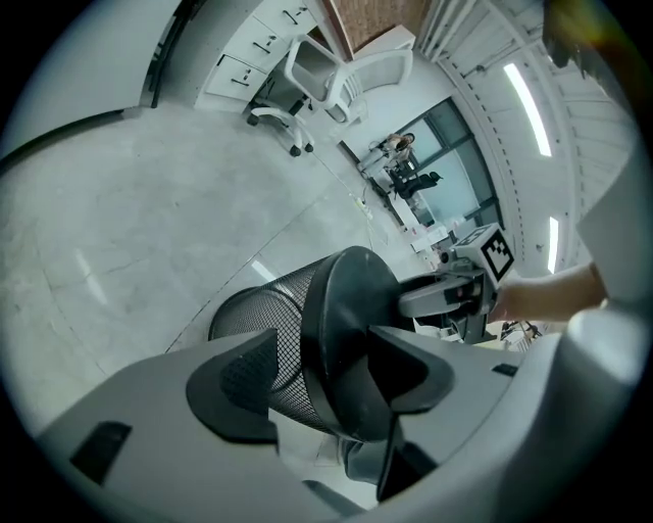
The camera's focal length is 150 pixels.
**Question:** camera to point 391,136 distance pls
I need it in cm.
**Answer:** ~229.6 cm.

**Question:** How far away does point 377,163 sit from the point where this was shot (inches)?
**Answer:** ~97.7 in.

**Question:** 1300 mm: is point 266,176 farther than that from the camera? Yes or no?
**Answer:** No.

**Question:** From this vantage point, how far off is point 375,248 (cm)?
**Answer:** ~112.0 cm.

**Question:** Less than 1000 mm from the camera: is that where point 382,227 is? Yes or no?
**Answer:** No.

